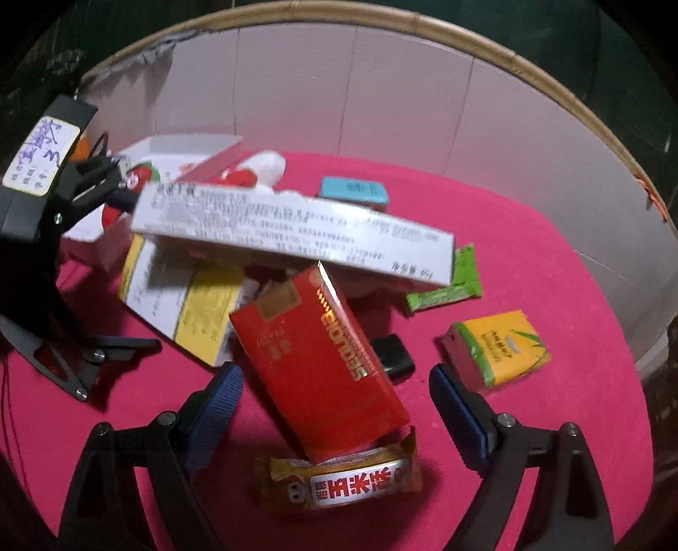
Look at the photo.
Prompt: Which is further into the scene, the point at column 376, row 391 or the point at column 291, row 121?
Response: the point at column 291, row 121

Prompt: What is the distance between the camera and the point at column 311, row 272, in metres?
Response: around 0.112 metres

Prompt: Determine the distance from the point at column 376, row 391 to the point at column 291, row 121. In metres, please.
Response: around 0.439 metres

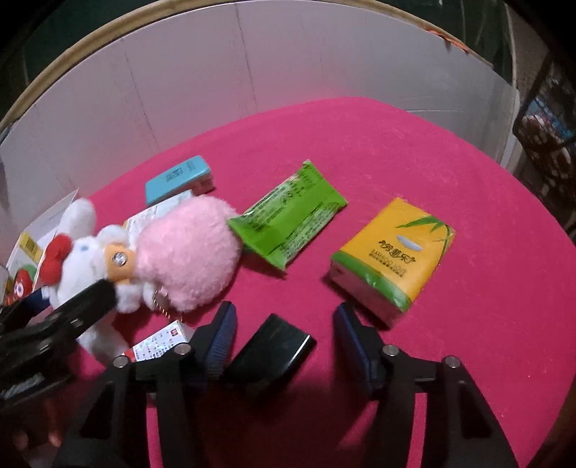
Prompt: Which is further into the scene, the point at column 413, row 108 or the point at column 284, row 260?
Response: the point at column 413, row 108

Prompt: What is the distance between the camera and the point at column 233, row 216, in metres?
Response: around 0.141 metres

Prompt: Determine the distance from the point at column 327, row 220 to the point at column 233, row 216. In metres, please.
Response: around 0.072 metres

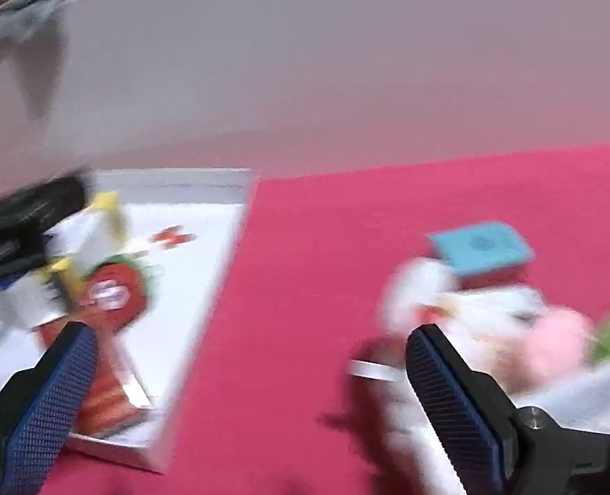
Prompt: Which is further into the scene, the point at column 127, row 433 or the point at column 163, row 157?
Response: the point at column 163, row 157

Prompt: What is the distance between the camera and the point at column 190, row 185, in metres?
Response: around 0.435 metres

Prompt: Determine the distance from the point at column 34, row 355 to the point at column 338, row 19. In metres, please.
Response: around 0.410 metres

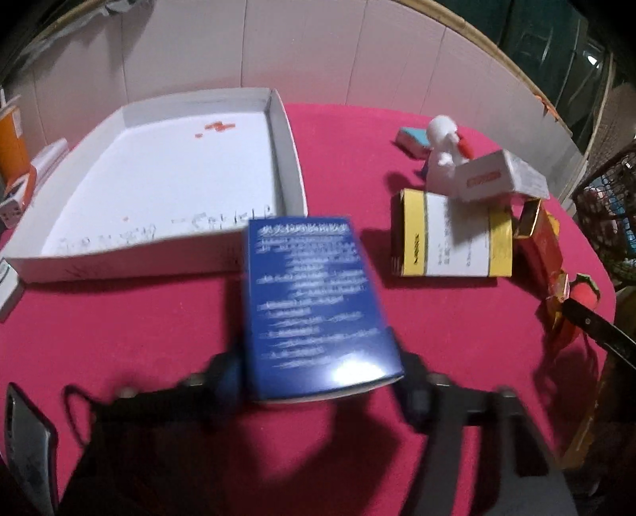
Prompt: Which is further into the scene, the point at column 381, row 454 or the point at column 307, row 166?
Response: the point at column 307, row 166

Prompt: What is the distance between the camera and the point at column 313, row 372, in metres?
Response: around 0.075 metres

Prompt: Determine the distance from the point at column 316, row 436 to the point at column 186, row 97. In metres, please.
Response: around 0.424 metres

